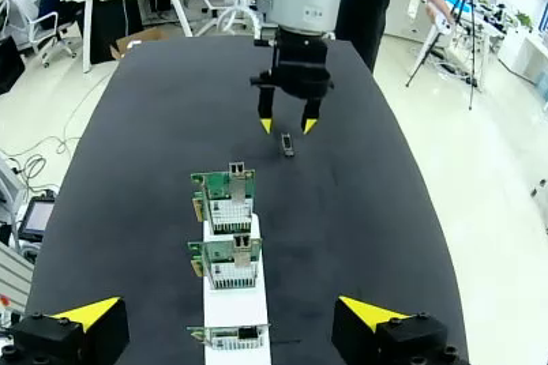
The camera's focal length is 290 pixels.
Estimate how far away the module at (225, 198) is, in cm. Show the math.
Physical size ≈ 6.7 cm
Opposite edges: (192, 198), (252, 198)
Apparent size = 252 − 192 = 60 px
Distance from the camera = focal length × physical size ÷ apparent size = 290 × 6.7 ÷ 60 = 32.4 cm
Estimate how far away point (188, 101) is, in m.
0.58
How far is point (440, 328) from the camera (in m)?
0.07
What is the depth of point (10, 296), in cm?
57.6
